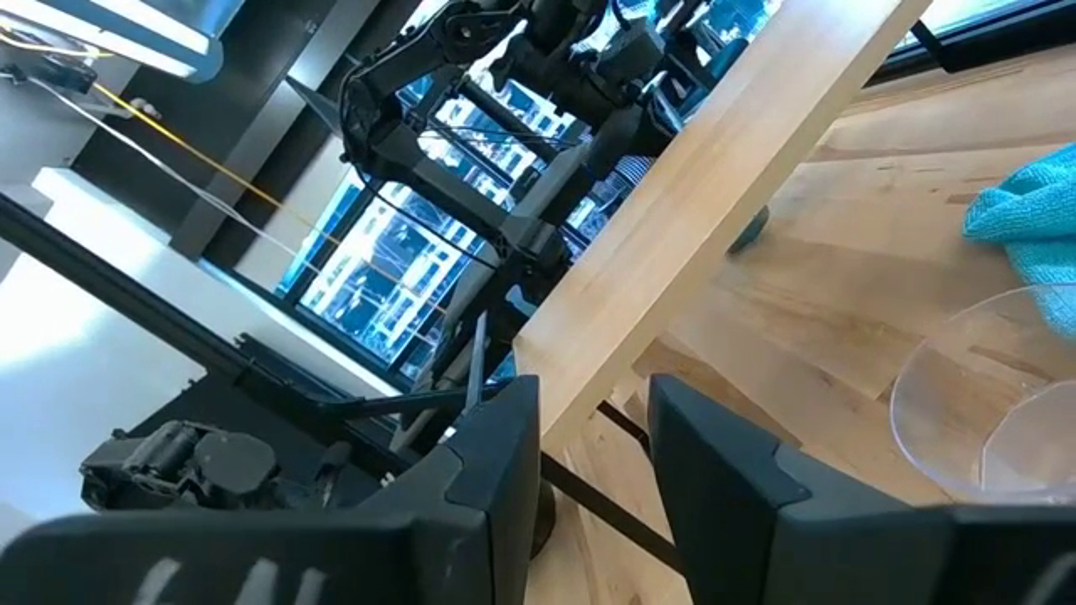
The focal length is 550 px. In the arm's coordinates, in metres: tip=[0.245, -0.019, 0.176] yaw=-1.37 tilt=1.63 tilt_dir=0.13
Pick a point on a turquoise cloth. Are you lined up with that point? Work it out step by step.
Turquoise cloth: at (1021, 212)
Going straight down, the gripper lands: below the image
Error right in the image ≈ 0.157 m
Error up in the image ≈ 0.170 m
Image right, in the arm's axes = (cos(yaw), sin(yaw)) = (cos(-1.37), sin(-1.37)) = (0.199, -0.980)
Image up, in the arm's axes = (-sin(yaw), cos(yaw)) = (0.980, 0.199)
Move = error right × image right + error up × image up = 0.157 × (0.199, -0.980) + 0.170 × (0.980, 0.199) = (0.198, -0.120) m
Goal = tip + move = (0.245, -0.019) + (0.198, -0.120) = (0.443, -0.139) m
Distance to move = √(0.198² + (-0.120)²) = 0.232 m
Lined up (within 0.02 m)? 0.232 ≥ 0.02, so no
